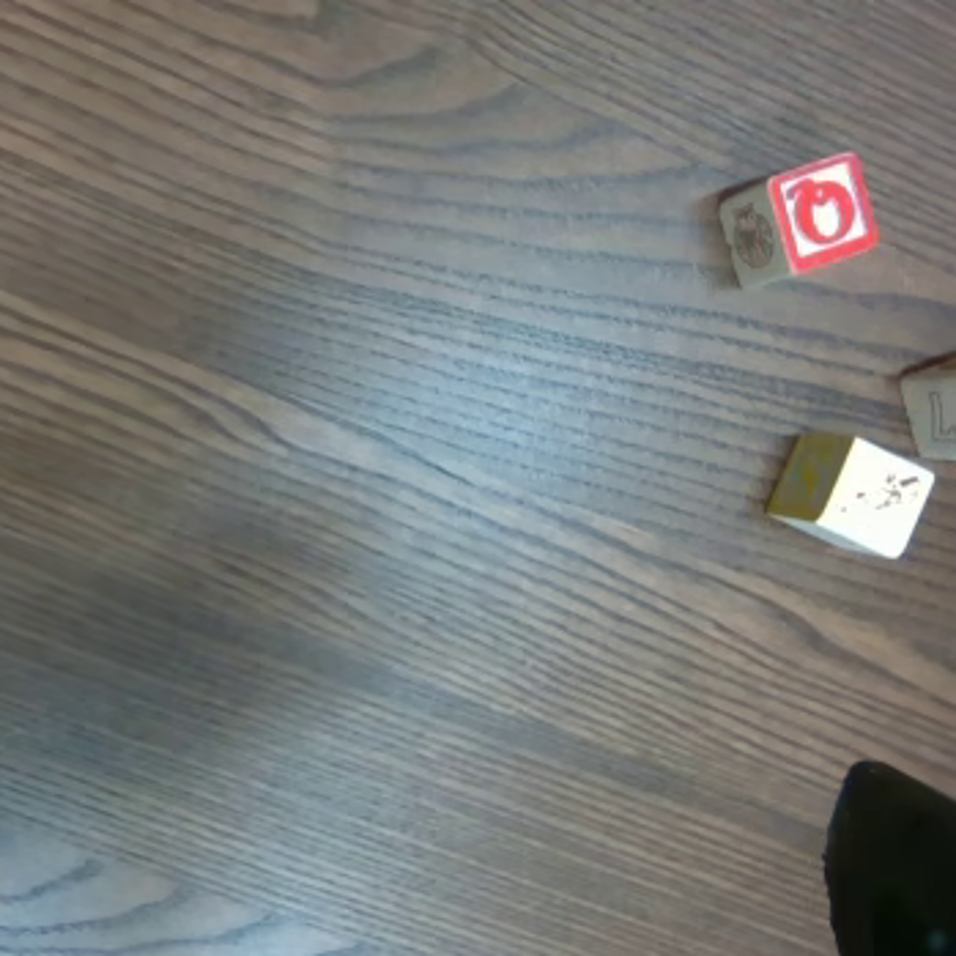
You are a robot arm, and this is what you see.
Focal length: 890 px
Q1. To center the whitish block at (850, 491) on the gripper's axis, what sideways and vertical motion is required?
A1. Right: 15.4 cm, down: 4.6 cm.

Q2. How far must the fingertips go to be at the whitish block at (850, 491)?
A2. Approximately 23.7 cm.

